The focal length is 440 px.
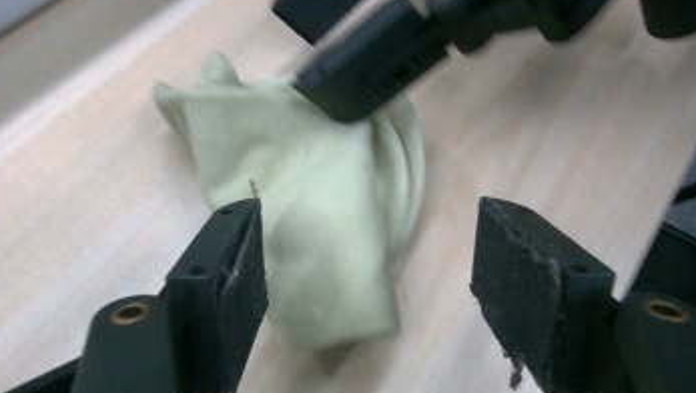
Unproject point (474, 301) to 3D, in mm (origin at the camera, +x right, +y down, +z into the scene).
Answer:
(41, 34, 143)

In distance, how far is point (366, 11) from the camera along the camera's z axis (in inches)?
7.33

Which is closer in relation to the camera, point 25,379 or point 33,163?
point 25,379

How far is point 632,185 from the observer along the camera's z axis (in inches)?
6.53

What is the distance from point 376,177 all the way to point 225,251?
79 mm

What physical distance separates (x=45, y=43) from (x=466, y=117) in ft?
0.54

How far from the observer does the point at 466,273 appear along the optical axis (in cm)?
14.6

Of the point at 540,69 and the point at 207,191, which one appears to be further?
the point at 540,69

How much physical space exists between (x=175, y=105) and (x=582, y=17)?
110mm

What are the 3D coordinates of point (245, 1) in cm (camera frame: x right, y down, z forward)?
(-4.3, -8.2, 18.1)

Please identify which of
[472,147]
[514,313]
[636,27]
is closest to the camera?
[514,313]

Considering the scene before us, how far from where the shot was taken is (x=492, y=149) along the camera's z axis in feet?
0.54

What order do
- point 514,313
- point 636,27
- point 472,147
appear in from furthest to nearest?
point 636,27 → point 472,147 → point 514,313

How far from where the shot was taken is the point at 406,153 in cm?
14.9

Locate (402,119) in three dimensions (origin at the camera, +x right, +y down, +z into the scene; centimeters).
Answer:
(1.8, -2.6, 14.7)

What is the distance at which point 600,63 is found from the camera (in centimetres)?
18.8

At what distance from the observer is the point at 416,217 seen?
0.487 feet

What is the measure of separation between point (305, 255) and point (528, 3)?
0.276 feet

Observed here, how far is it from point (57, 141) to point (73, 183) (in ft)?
0.06

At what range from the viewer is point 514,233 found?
85mm

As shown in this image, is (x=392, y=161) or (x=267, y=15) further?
(x=267, y=15)

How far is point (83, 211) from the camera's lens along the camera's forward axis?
14.0 cm

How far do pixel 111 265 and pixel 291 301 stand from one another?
0.06 m
